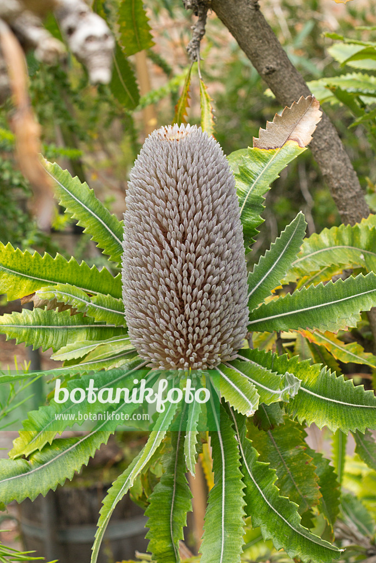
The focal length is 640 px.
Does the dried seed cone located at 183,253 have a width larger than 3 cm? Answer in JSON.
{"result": true}
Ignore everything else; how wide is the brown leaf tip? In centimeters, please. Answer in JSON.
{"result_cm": 2.5}
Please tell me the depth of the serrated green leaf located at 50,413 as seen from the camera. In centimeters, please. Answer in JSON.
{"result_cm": 36.2}
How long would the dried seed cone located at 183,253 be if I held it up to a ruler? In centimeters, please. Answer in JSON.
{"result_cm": 13.6}
